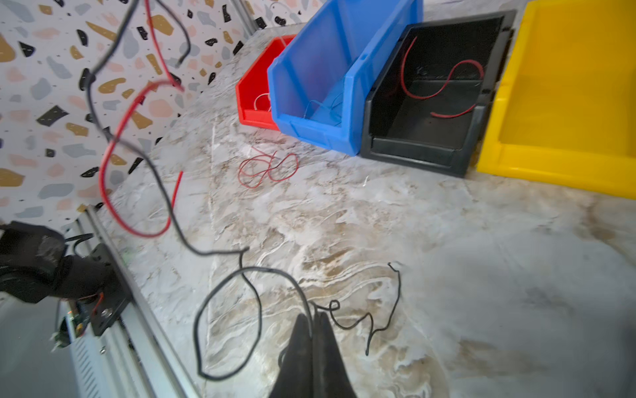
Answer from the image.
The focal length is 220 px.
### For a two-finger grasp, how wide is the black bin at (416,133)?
Roughly 5.0 inches.

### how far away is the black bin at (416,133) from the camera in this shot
Roughly 12.2 inches.

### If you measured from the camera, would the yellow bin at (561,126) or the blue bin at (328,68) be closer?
The yellow bin.

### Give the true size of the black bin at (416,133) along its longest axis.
Roughly 7.2 inches.

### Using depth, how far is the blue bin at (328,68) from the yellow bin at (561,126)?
Roughly 13.0 inches.

